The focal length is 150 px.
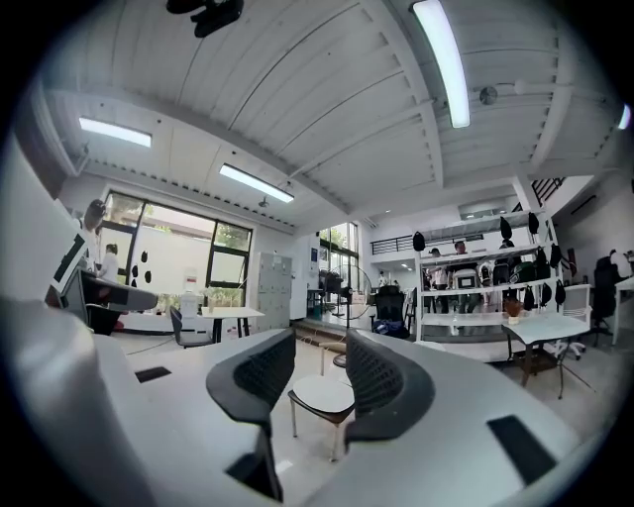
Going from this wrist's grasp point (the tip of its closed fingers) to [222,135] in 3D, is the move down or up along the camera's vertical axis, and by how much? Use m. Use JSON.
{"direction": "up", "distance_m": 1.494}

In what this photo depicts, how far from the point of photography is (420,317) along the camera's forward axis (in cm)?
169.3

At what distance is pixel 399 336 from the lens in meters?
1.845

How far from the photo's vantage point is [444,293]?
62.22 inches

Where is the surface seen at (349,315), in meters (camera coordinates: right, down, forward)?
(0.388, 0.930, 2.133)

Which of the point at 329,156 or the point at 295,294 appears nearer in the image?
the point at 329,156

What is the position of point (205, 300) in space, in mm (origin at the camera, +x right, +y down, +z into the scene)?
(-2627, 1057, 2769)

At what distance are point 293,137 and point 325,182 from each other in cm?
105.0

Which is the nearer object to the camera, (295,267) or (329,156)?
(329,156)

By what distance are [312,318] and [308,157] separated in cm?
369.9

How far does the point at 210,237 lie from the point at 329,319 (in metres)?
3.664

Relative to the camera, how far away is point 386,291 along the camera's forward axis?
2.578 metres

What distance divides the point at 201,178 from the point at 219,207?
818 millimetres

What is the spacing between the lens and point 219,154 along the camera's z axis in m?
1.760

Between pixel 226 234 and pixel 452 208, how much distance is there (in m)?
9.642

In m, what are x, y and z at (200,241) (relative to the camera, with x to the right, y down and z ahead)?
(-2.841, -0.282, 2.909)

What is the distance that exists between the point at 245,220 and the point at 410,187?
152.39 inches

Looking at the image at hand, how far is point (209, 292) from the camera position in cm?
153.8

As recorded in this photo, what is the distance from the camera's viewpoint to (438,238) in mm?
2158

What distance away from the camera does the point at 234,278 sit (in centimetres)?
343.9

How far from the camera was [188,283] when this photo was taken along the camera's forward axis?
88.05 inches

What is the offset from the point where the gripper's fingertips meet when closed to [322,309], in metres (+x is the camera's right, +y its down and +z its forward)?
(-0.017, 1.761, 4.560)

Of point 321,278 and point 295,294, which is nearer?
point 295,294

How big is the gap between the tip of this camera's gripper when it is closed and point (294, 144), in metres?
2.290

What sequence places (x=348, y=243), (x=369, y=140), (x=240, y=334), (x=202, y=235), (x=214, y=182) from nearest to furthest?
(x=369, y=140)
(x=240, y=334)
(x=214, y=182)
(x=202, y=235)
(x=348, y=243)

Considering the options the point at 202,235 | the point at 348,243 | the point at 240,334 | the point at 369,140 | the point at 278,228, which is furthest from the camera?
the point at 348,243

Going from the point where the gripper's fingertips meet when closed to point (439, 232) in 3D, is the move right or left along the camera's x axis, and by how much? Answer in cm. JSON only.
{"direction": "right", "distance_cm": 172.0}
